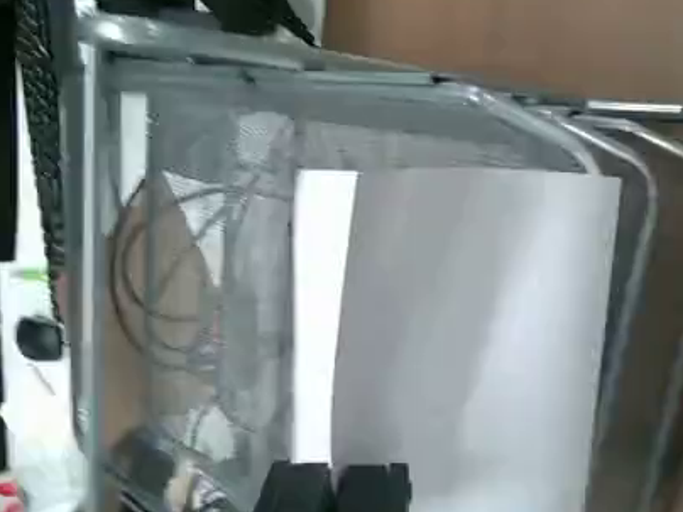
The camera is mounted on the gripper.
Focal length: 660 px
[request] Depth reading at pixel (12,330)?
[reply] ~104.9 cm
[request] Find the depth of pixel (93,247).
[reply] ~26.7 cm
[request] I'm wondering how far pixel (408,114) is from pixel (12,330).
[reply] ~96.6 cm
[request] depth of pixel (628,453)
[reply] ~38.0 cm
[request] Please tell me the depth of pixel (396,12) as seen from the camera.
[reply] ~48.2 cm
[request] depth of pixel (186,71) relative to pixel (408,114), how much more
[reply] ~7.0 cm
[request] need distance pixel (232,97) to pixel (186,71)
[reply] ~2.6 cm
